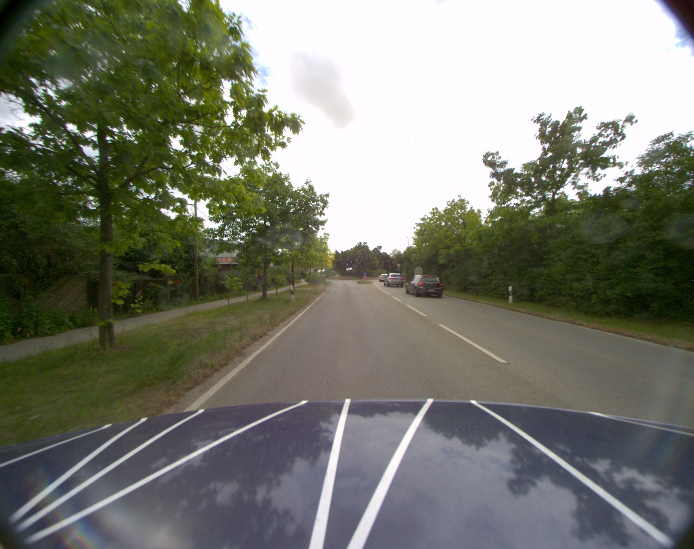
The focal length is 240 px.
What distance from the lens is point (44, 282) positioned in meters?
8.26

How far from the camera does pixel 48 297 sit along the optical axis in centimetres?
832

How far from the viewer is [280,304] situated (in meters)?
12.9

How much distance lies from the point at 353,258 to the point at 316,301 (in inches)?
1890

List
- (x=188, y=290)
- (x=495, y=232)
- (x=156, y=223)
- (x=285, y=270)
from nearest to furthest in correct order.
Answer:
1. (x=156, y=223)
2. (x=495, y=232)
3. (x=188, y=290)
4. (x=285, y=270)

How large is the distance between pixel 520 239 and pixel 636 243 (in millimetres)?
5117

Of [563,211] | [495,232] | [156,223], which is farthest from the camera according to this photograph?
[495,232]

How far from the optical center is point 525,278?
1235 cm

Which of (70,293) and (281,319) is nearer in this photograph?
(281,319)

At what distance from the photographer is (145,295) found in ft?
39.6

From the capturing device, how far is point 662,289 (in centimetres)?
798

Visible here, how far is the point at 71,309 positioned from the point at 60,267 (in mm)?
1592

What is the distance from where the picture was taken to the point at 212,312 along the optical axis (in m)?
11.2

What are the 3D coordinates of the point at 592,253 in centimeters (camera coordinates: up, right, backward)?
(85, 893, -892)

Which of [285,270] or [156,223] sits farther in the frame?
[285,270]

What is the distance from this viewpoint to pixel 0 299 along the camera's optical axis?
23.0 feet

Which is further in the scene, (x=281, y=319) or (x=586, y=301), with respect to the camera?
(x=586, y=301)

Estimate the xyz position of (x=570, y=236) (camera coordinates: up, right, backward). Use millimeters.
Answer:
(1648, 9014, -9883)

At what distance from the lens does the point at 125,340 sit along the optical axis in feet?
21.5

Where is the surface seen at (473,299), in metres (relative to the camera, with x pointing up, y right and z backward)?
(-1.54, 8.80, -17.14)

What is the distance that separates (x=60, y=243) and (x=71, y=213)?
3453mm

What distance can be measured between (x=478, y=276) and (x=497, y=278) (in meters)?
2.59

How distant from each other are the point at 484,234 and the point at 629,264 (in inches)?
222
